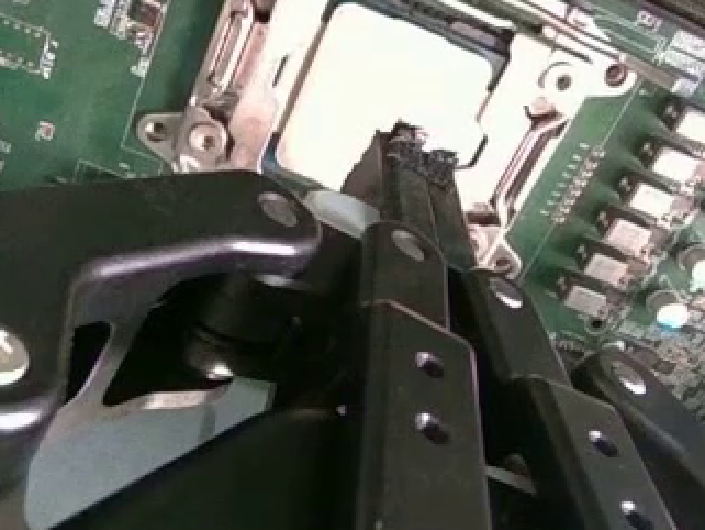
camera depth of the spot at pixel 69,269: 8.6cm
the spot at pixel 578,379 range from camera: 12.1cm
shallower of the spot at pixel 547,478 and the spot at pixel 519,341: the spot at pixel 547,478
more remote of the spot at pixel 697,407 and the spot at pixel 449,34: the spot at pixel 697,407
the spot at pixel 664,179 camera depth: 20.9cm
the spot at pixel 69,269 to the spot at pixel 664,179 dist: 16.2cm
est. distance the spot at pixel 697,407 to the spot at pixel 519,341: 15.9cm
